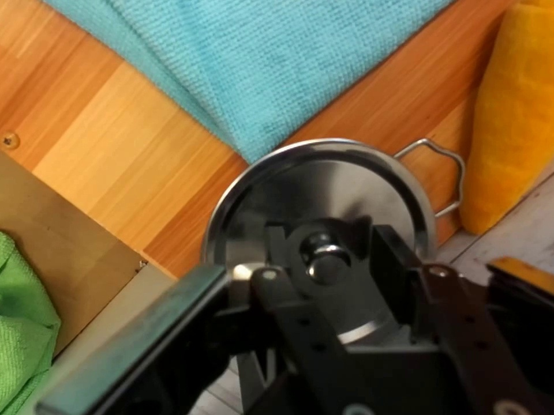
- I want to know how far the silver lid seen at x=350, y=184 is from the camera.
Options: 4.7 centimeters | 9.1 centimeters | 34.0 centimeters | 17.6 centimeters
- 17.6 centimeters
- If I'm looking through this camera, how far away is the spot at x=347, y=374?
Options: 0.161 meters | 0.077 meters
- 0.077 meters
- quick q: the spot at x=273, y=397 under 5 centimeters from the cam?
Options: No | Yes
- No
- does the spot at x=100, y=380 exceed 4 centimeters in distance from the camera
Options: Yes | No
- Yes
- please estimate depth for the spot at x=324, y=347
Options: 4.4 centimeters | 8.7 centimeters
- 8.7 centimeters
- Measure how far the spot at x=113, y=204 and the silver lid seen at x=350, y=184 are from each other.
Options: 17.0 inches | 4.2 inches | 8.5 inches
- 4.2 inches
